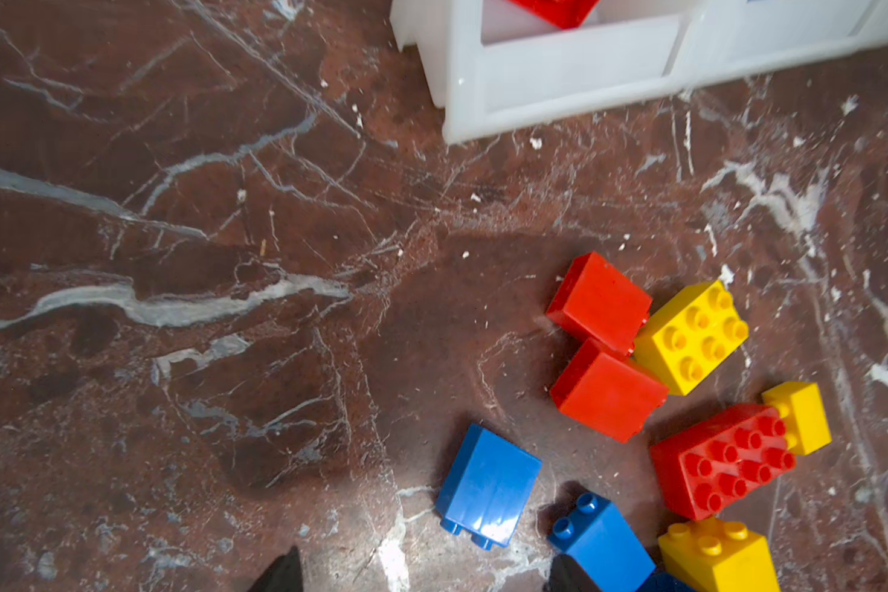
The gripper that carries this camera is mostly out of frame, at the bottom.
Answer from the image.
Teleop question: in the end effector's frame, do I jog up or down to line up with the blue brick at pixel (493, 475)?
Down

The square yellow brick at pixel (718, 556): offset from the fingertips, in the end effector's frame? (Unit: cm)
Right 13.4 centimetres, down 7.3 centimetres, forward 6.1 centimetres

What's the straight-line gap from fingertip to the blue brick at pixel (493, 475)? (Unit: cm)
8.4 centimetres

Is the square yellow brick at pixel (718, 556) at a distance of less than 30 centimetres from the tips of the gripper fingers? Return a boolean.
True

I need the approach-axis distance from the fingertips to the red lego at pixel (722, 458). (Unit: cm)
8.7 centimetres

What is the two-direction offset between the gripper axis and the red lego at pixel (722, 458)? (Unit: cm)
Right 14.2 centimetres, down 4.2 centimetres

